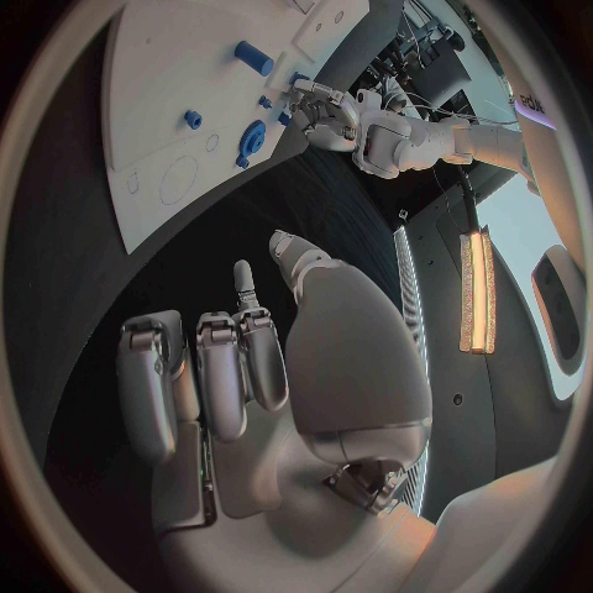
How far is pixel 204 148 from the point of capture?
6.91 inches

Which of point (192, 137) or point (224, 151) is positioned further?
point (224, 151)

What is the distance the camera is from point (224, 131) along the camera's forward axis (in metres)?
0.184

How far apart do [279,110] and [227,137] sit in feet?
0.463

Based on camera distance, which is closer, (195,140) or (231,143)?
(195,140)

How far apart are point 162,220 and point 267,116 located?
0.238m

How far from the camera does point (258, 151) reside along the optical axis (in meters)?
0.321

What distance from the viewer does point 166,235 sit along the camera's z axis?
0.786ft

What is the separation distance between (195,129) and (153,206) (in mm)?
102

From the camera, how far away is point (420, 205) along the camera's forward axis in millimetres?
2094

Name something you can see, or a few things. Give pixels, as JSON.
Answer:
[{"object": "board", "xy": [161, 100]}]

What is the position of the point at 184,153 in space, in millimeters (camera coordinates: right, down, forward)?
(-131, -140, 150)

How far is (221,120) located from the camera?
16.0cm

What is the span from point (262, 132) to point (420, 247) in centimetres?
246.7

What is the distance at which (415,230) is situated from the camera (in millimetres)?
2094

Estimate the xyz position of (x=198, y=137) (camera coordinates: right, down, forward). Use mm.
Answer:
(-116, -157, 151)

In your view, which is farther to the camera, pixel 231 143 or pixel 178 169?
pixel 231 143

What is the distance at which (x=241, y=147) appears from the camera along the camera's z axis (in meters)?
0.243
